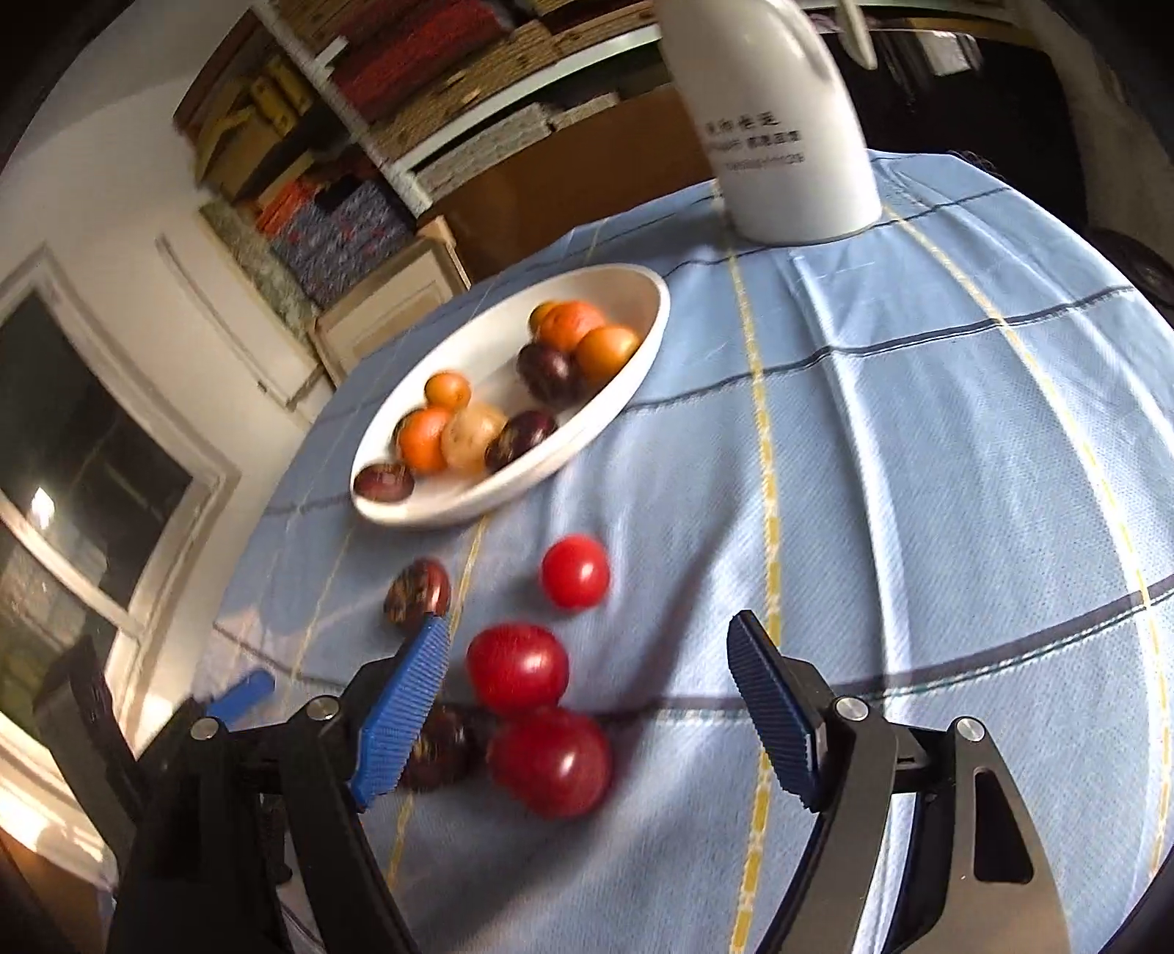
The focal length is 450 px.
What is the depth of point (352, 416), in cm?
52.3
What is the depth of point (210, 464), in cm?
104.4
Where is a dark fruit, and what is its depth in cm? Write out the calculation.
Location: (527, 428)
Edges: (485, 458), (550, 414)
Size in pixels = √((550 − 485)² + (458 − 414)²) = 78 px
Actual size ≈ 4.3 cm
Depth = focal length × actual size ÷ size in pixels = 450 × 4.3 ÷ 78 = 24.8 cm
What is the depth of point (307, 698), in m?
0.239
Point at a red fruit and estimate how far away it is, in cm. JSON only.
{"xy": [552, 759], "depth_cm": 12.0}
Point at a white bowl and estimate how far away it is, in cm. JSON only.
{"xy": [483, 349], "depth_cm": 38.6}
